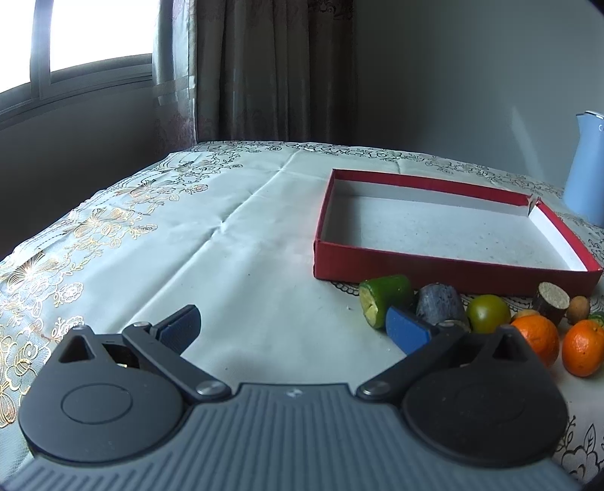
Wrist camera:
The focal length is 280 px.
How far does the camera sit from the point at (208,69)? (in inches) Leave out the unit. 25
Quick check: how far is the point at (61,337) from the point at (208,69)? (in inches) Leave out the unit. 28
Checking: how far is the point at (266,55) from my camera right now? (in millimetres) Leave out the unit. 751
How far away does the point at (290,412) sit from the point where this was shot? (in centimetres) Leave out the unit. 5
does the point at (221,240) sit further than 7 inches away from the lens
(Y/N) Y
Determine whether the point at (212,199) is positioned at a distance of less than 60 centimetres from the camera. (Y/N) Y
